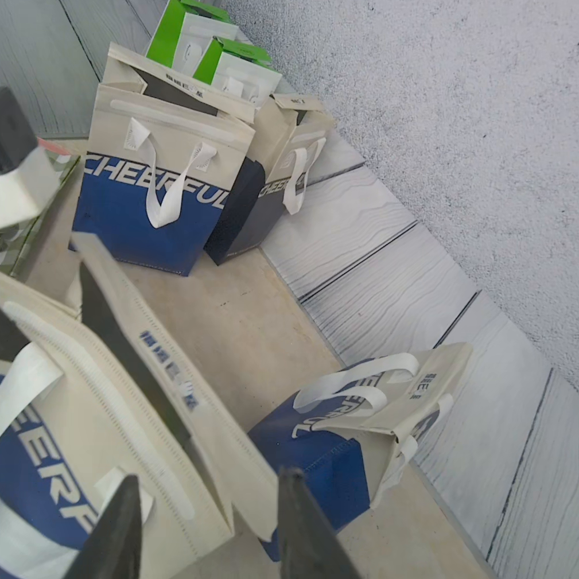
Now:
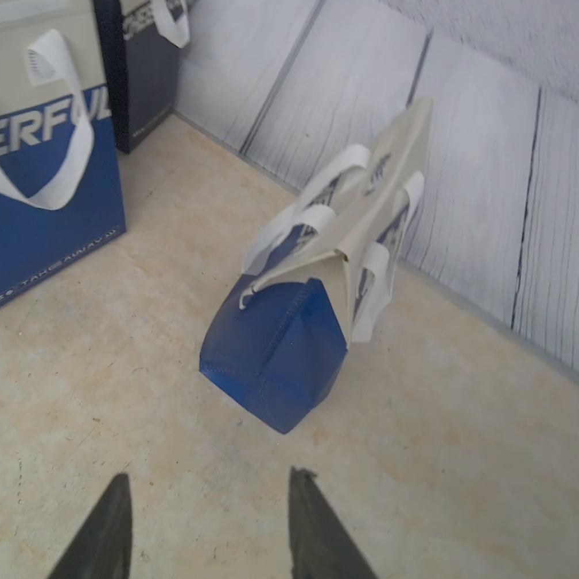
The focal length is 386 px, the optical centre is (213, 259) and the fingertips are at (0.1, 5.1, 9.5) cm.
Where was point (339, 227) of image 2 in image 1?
[393, 413]
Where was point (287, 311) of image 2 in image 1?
[323, 455]
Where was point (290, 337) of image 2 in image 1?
[317, 476]
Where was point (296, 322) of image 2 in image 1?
[326, 467]
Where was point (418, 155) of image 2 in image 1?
[453, 383]
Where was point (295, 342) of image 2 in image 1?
[320, 482]
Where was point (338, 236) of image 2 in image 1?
[393, 421]
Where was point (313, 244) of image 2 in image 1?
[369, 416]
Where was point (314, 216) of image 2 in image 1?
[373, 396]
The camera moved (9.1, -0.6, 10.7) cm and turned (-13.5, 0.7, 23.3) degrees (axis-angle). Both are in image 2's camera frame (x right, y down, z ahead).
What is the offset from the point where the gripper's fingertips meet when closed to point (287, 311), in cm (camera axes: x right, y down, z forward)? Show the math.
In image 1: (323, 455)
Lens distortion: small
With the camera's turn undone = (323, 455) rotated by (13.5, -0.7, -23.3) degrees = (357, 301)
Shift in x = 357 − 287 = 70 px
Pixels from centre = 357 − 213 = 144 px
Depth = (focal length × move right − pixels from centre × move ahead) ÷ shift = (386 × 9.1 − 144 × 10.7) ÷ 70 = (3512.6 − 1540.8) ÷ 70 = 1971.8 ÷ 70 = 28.2 cm
Right of the camera ≈ 5.4 cm
Down from the camera ≈ 3.5 cm
Offset = (right, down, depth) − fingertips = (5.4, 3.5, 28.2) − (0.1, 5.1, 9.5) = (5.3, -1.6, 18.7) cm
Between the fingers? no
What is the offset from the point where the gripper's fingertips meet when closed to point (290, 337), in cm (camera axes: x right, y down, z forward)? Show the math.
In image 1: (317, 476)
Lens distortion: small, but non-square pixels can throw off triangulation
Depth by eye ≈ 29.7 cm
Right of the camera ≈ 5.9 cm
Down from the camera ≈ 5.6 cm
Offset = (right, down, depth) − fingertips = (5.9, 5.6, 29.7) − (0.1, 5.1, 9.5) = (5.8, 0.5, 20.2) cm
Between the fingers? no
